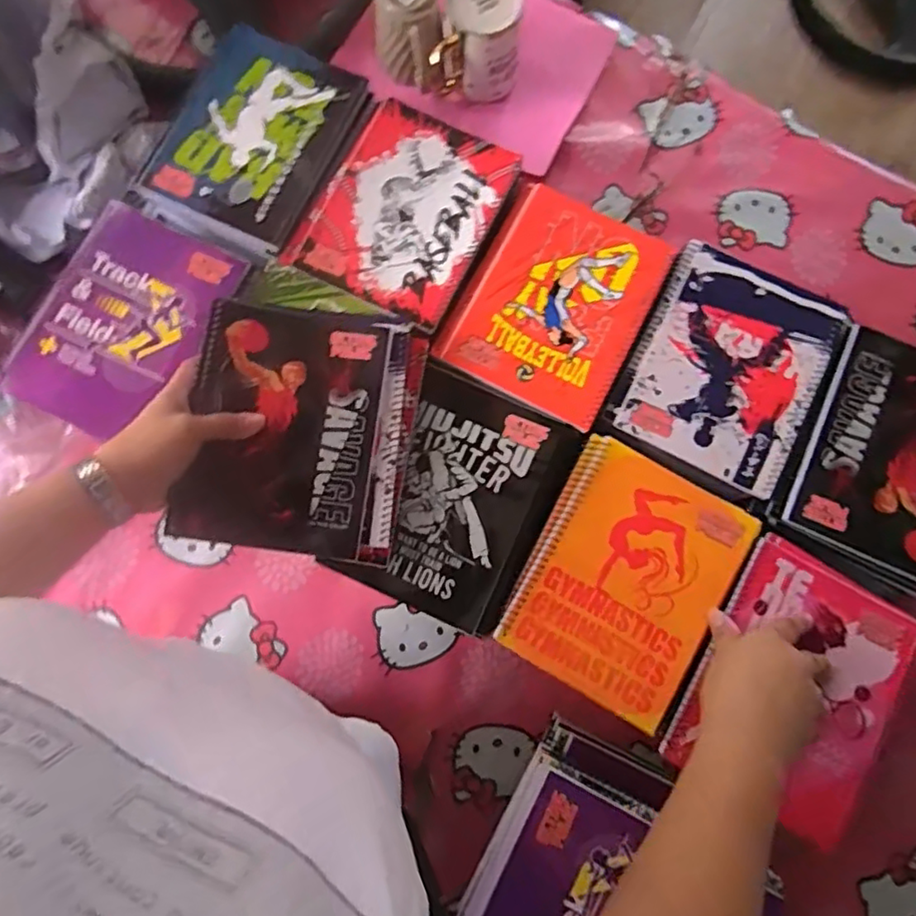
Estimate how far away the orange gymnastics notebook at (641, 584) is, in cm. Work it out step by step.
Edges: (678, 475), (569, 686)
Actual size ≈ 20.2 cm
Apparent size = √((678 − 569)² + (686 − 475)²) = 237 px
Focal length ≈ 620 px
Depth = focal length × actual size ÷ apparent size = 620 × 20.2 ÷ 237 = 52.8 cm
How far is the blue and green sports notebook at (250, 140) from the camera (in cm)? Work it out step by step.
Edges: (305, 51), (200, 233)
Actual size ≈ 20.4 cm
Apparent size = √((305 − 200)² + (233 − 51)²) = 210 px
Depth = focal length × actual size ÷ apparent size = 620 × 20.4 ÷ 210 = 60.2 cm
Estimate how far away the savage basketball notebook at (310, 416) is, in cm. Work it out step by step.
Edges: (314, 310), (277, 551)
Actual size ≈ 20.2 cm
Apparent size = √((314 − 277)² + (551 − 310)²) = 244 px
Depth = focal length × actual size ÷ apparent size = 620 × 20.2 ÷ 244 = 51.3 cm
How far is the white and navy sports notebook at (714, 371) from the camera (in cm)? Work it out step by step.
Edges: (769, 275), (682, 464)
Actual size ≈ 19.0 cm
Apparent size = √((769 − 682)² + (464 − 275)²) = 208 px
Depth = focal length × actual size ÷ apparent size = 620 × 19.0 ÷ 208 = 56.6 cm
